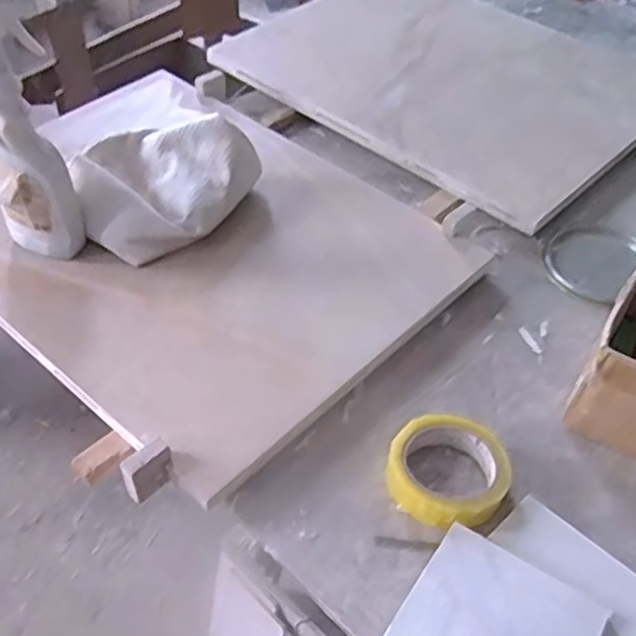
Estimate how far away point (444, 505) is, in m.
0.600
